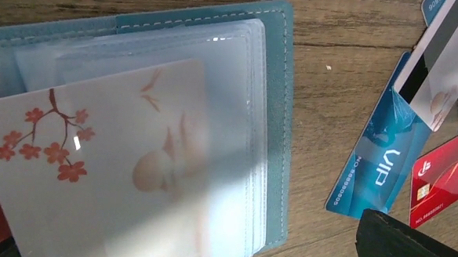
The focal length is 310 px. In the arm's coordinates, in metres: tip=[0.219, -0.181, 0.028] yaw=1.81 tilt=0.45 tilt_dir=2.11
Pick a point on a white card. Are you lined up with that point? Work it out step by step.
White card: pixel (96, 162)
Spot straight below the gripper: (204, 215)
Offset right in the image ≈ -0.031 m
Offset up in the image ≈ 0.029 m
Image right, in the arm's axes = (cos(yaw), sin(yaw)) = (cos(1.81), sin(1.81)) = (-0.237, 0.972)
Image up, in the arm's axes = (-sin(yaw), cos(yaw)) = (-0.972, -0.237)
Move = offset right × image right + offset up × image up = -0.031 × (-0.237, 0.972) + 0.029 × (-0.972, -0.237) = (-0.021, -0.037) m
New position = tip + move = (0.219, -0.181) + (-0.021, -0.037) = (0.198, -0.218) m
Distance to move = √((-0.021)² + (-0.037)²) = 0.043 m
Lined up (within 0.02 m)? 0.043 ≥ 0.02, so no
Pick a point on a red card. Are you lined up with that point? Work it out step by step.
Red card: pixel (435, 182)
Spot straight below the gripper: (204, 215)
Offset right in the image ≈ 0.162 m
Offset up in the image ≈ -0.034 m, after correcting for the viewing angle (in raw pixels, the point is above the landing spot)
Image right, in the arm's axes = (cos(yaw), sin(yaw)) = (cos(1.81), sin(1.81)) = (-0.237, 0.972)
Image up, in the arm's axes = (-sin(yaw), cos(yaw)) = (-0.972, -0.237)
Move = offset right × image right + offset up × image up = 0.162 × (-0.237, 0.972) + (-0.034) × (-0.972, -0.237) = (-0.005, 0.166) m
New position = tip + move = (0.219, -0.181) + (-0.005, 0.166) = (0.214, -0.015) m
Distance to move = √((-0.005)² + 0.166²) = 0.166 m
Lined up (within 0.02 m)? 0.166 ≥ 0.02, so no
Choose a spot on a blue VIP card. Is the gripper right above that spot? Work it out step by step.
Blue VIP card: pixel (394, 137)
Spot straight below the gripper: (204, 215)
Offset right in the image ≈ 0.112 m
Offset up in the image ≈ 0.005 m
Image right, in the arm's axes = (cos(yaw), sin(yaw)) = (cos(1.81), sin(1.81)) = (-0.237, 0.972)
Image up, in the arm's axes = (-sin(yaw), cos(yaw)) = (-0.972, -0.237)
Move = offset right × image right + offset up × image up = 0.112 × (-0.237, 0.972) + 0.005 × (-0.972, -0.237) = (-0.031, 0.108) m
New position = tip + move = (0.219, -0.181) + (-0.031, 0.108) = (0.188, -0.073) m
Distance to move = √((-0.031)² + 0.108²) = 0.112 m
Lined up (within 0.02 m)? 0.112 ≥ 0.02, so no
